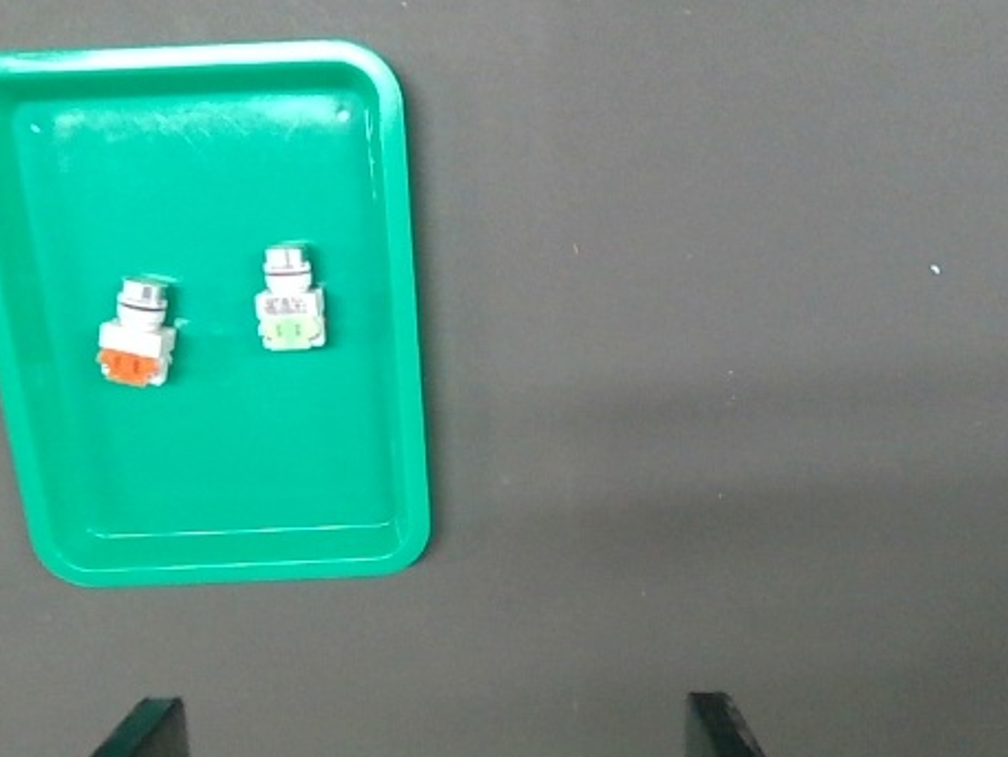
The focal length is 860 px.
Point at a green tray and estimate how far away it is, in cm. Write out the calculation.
Pixel: (166, 164)
Edge pixels: (170, 49), (203, 580)
Span in the image = √((203 − 170)² + (580 − 49)²) = 532 px
Physical span ≈ 32.8 cm
Distance = focal length × physical span / span in the image = 860 × 32.8 / 532 = 53.0 cm
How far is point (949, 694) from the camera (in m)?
0.64
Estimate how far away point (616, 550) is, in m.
0.60
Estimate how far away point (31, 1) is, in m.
0.49
